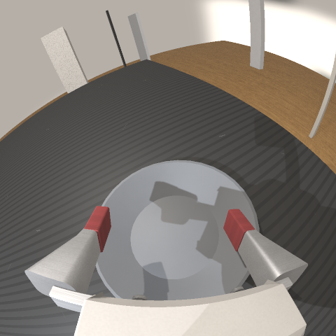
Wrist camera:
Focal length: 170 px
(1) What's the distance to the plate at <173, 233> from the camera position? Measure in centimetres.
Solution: Somewhere near 15.5 cm.
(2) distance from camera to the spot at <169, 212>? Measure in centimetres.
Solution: 16.9 cm.
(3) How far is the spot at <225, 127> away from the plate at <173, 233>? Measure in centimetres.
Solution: I'd say 17.3 cm.
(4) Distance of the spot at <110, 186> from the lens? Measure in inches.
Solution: I'd estimate 8.2 in.
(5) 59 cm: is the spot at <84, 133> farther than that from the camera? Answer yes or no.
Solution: No.
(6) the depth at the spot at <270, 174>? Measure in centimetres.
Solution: 17.9 cm.
